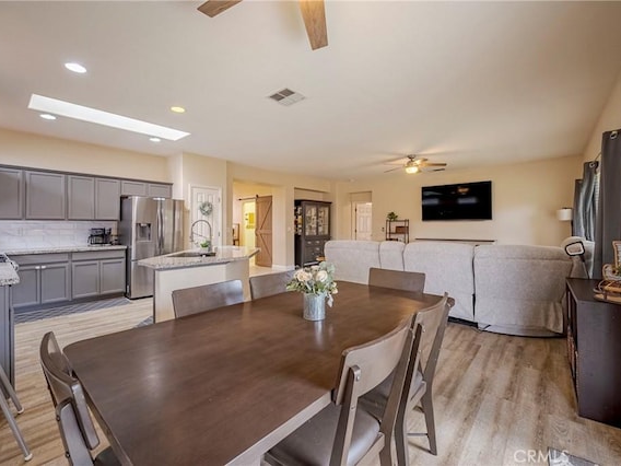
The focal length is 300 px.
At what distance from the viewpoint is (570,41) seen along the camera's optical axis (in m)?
2.34

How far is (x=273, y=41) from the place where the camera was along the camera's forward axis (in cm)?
228

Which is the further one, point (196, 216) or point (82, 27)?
point (196, 216)

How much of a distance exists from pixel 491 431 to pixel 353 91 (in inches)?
121

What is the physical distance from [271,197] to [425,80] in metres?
6.15

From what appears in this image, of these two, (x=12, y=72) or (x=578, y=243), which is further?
(x=578, y=243)

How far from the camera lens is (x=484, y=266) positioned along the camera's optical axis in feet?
11.3

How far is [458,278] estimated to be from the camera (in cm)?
366

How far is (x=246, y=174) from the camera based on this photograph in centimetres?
695

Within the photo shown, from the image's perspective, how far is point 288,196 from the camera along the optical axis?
8145 millimetres

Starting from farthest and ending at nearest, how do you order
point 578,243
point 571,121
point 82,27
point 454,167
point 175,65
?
point 454,167
point 571,121
point 578,243
point 175,65
point 82,27

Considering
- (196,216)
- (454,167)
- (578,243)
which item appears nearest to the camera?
(578,243)

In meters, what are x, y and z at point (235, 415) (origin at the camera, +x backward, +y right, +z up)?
(-0.80, -0.20, -0.49)

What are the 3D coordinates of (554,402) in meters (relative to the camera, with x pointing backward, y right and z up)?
(-2.16, 1.75, -1.21)

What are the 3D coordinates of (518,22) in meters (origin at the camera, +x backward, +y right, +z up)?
(-2.11, 1.46, 1.48)

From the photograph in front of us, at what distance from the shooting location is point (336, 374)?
3.39 ft

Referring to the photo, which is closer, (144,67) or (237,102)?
(144,67)

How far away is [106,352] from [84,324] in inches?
131

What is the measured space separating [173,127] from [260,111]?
1.43 m

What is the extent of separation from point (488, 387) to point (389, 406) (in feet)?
5.53

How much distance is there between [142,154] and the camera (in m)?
5.64

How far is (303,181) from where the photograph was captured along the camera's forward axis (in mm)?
8583

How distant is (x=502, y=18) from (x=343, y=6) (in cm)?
110
